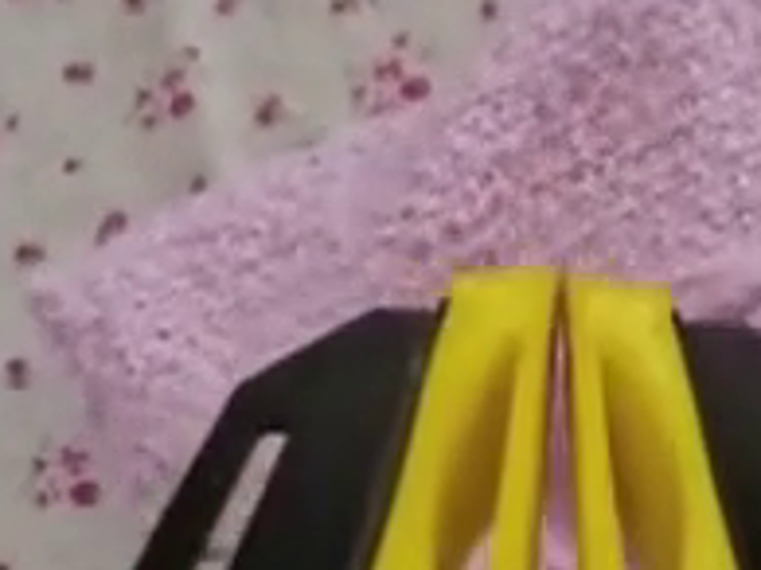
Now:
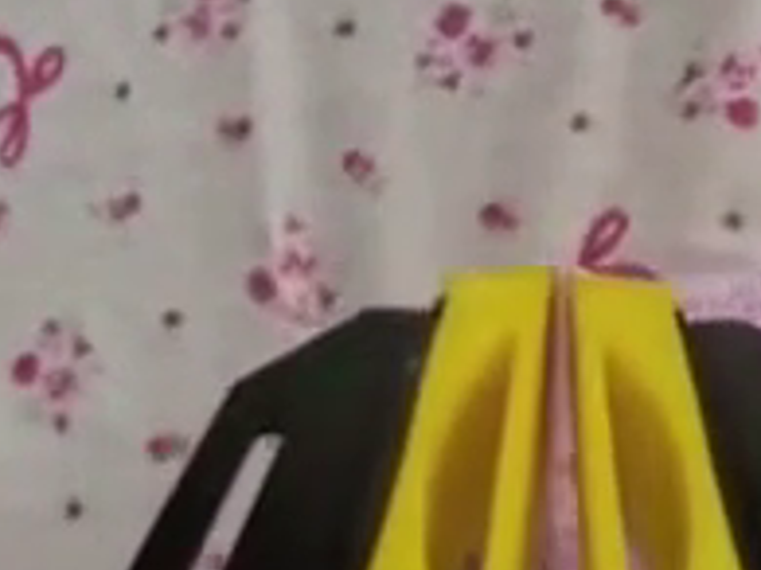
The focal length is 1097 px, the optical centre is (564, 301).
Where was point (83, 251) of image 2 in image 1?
out of view
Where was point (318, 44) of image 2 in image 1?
out of view
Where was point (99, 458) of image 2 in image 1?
out of view
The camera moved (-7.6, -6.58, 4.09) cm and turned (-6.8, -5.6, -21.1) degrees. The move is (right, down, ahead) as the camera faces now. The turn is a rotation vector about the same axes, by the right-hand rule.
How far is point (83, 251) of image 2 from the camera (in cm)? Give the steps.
Same point in image 1: out of view, so can't triangulate
Depth: about 21.8 cm
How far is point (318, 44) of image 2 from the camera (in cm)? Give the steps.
Same point in image 1: out of view, so can't triangulate
Depth: about 22.3 cm
